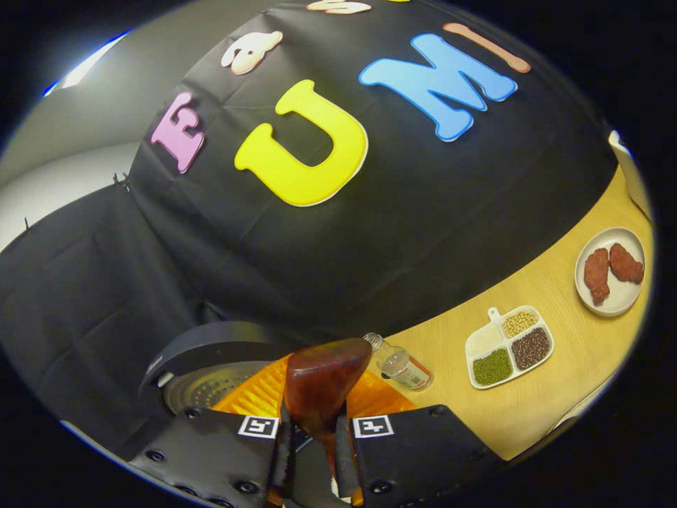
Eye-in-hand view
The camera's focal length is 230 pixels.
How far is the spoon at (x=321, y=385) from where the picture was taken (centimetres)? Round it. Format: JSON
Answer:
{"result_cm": 7}
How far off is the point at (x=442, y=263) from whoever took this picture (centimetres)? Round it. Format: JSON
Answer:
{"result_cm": 49}
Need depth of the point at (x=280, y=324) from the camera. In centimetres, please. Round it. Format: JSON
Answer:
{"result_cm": 67}
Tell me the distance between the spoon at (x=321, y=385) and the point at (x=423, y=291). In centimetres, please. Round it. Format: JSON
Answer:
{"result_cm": 51}
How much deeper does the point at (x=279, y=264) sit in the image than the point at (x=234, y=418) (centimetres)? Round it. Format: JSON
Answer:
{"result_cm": 53}
